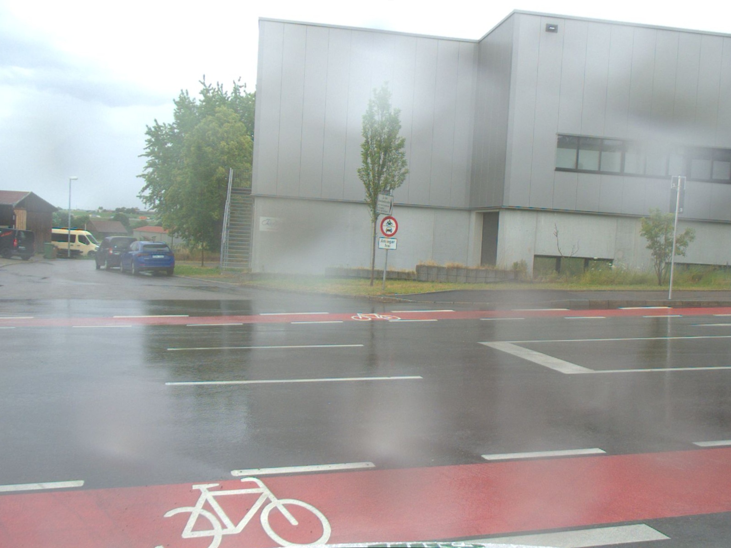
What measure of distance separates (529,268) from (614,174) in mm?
5168

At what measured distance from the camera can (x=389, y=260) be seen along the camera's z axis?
112ft

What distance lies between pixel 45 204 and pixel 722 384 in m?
60.1

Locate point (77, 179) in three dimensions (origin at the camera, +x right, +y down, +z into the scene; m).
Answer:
(-22.18, -6.98, 57.58)

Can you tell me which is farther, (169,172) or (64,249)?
(169,172)

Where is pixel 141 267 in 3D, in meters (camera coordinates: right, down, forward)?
(-9.83, -0.26, 32.67)

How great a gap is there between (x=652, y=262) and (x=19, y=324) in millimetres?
20835

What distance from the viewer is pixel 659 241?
2469cm

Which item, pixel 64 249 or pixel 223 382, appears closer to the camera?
pixel 223 382

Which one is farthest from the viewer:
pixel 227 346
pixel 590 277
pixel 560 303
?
pixel 590 277

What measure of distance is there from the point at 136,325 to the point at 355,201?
67.3ft

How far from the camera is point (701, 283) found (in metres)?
24.7

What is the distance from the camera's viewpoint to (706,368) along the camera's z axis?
1017 centimetres

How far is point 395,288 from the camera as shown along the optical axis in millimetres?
23235

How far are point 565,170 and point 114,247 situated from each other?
22655mm

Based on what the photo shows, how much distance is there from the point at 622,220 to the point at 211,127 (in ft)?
128

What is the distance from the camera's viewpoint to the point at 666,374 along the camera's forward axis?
31.5 ft

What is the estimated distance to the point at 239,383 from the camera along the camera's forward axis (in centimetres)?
842

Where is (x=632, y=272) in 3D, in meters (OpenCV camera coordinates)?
(9.47, -0.03, 25.95)

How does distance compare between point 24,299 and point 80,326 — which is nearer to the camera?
point 80,326

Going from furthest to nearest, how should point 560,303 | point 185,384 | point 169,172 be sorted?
point 169,172
point 560,303
point 185,384

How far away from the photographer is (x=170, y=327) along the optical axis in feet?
45.9

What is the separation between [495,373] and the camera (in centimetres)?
945
